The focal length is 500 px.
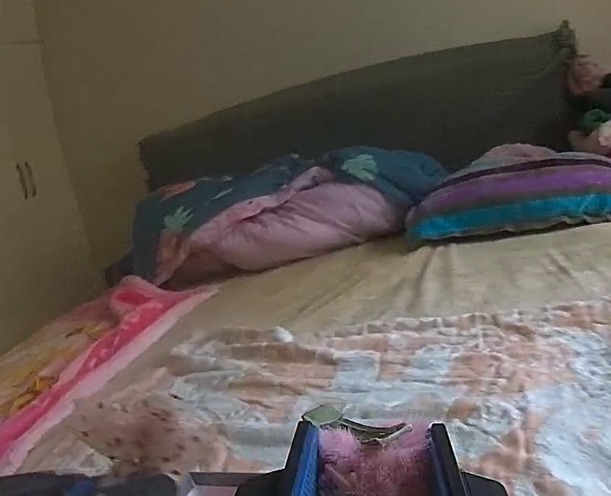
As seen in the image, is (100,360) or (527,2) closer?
(100,360)

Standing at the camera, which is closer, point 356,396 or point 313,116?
point 356,396

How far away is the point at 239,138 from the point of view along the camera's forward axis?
2.351 m

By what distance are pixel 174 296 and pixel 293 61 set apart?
1.441 metres

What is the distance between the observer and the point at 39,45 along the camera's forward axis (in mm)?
2770

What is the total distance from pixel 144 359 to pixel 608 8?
88.15 inches

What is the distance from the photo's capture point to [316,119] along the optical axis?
2.200 m

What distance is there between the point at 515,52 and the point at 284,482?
2.180 m

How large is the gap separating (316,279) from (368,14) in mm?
1521

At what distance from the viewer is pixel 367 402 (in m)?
0.604

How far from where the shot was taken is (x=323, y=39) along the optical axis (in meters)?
2.269

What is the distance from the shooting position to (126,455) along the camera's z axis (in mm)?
243

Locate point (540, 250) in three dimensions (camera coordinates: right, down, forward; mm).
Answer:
(507, -6, 992)

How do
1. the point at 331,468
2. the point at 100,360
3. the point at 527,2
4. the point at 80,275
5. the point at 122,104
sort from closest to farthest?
the point at 331,468, the point at 100,360, the point at 527,2, the point at 122,104, the point at 80,275

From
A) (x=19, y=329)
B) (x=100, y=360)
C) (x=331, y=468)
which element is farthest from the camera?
(x=19, y=329)

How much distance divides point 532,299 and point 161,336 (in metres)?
0.839

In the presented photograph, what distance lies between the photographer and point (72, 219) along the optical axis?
115.09 inches

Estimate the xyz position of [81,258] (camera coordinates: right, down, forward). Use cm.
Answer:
(-143.9, 2.5, 294.3)

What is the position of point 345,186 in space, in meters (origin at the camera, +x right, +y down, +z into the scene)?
(0.115, -0.183, 1.456)

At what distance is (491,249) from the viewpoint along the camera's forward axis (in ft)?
3.597

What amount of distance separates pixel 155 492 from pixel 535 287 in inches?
29.88

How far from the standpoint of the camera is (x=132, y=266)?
1.742m

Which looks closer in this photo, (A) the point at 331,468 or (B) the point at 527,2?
(A) the point at 331,468
